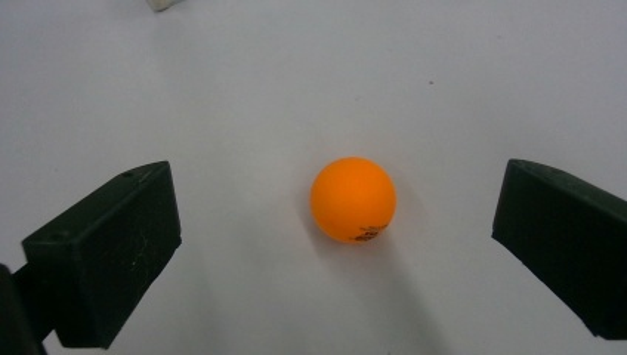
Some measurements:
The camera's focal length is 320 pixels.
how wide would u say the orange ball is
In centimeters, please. 3.7
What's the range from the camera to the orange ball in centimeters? 13.7
